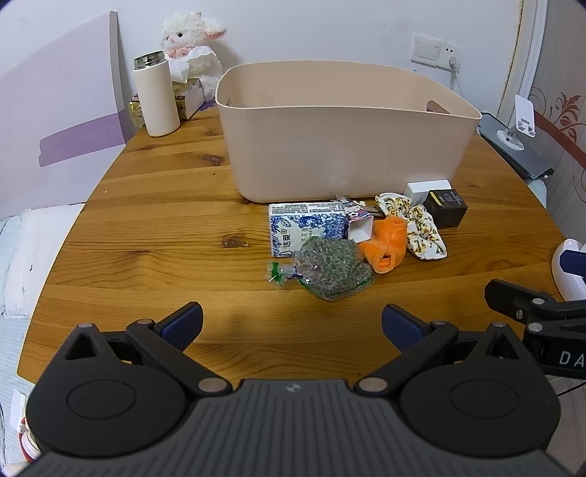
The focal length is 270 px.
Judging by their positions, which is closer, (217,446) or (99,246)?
(217,446)

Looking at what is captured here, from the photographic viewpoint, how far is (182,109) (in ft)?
1.47

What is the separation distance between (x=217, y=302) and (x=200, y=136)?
312mm

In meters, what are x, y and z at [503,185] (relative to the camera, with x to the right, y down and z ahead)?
(0.344, -0.089, 0.347)

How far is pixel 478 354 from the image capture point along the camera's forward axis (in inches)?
2.57

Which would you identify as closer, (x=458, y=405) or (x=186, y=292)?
(x=458, y=405)

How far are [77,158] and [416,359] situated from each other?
890 mm

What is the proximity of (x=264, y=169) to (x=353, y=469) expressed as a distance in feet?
0.81

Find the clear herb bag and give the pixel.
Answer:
(330, 270)

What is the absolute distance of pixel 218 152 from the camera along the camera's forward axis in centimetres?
37.7

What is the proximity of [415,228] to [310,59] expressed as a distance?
56.3cm

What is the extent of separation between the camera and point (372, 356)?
190mm

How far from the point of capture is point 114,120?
1.786 ft

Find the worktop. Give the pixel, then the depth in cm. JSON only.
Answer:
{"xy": [165, 228], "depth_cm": 27.7}

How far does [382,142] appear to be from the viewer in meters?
0.24

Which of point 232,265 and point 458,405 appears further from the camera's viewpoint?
point 232,265

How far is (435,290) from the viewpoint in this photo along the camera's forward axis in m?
0.23

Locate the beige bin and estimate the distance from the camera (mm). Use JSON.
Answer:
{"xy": [344, 147], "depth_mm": 238}

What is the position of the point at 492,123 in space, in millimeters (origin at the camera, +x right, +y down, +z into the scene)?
(597, -349, 610)

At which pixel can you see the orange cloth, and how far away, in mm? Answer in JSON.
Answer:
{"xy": [386, 244], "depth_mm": 236}

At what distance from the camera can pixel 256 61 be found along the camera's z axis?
0.58 m
